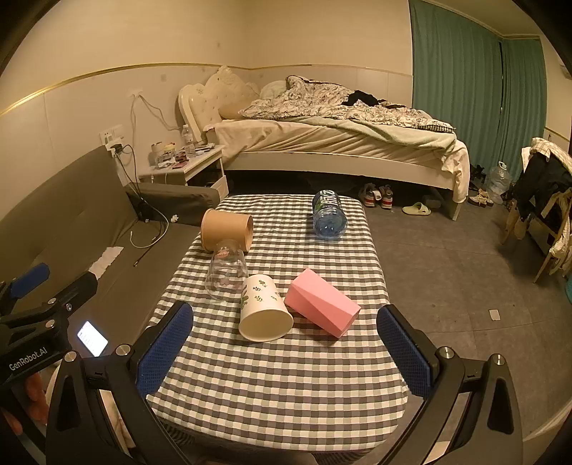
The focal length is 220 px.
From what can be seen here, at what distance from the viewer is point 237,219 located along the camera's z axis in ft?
1.343

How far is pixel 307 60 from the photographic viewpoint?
206.0 centimetres

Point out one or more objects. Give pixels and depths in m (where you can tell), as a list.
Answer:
- blue water bottle (329, 213)
- pink faceted cup (324, 308): 0.277 m
- brown paper cup (226, 229): 0.398 m
- checked table (272, 386): 0.237 m
- bed (340, 143): 1.304 m
- clear glass (226, 274)

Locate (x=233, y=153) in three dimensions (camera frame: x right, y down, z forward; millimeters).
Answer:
(-370, -622, 1462)

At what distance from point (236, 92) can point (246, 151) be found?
996 mm

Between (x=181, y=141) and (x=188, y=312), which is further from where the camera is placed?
(x=181, y=141)

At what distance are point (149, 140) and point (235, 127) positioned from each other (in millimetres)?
617

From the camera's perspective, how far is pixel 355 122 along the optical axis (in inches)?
48.61

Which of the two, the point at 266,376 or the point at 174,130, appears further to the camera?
the point at 174,130

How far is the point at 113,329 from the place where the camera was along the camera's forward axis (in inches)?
19.33

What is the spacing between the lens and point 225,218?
1.335ft

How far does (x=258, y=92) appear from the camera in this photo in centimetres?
231.9

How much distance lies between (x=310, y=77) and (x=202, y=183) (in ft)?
6.714

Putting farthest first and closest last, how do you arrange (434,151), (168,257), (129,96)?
(434,151), (129,96), (168,257)

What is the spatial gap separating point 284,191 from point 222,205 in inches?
47.97

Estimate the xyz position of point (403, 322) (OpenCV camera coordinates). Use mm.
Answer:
(53, 37, 85)

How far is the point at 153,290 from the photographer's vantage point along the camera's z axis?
2.050ft

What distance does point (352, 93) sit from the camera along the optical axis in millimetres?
1589
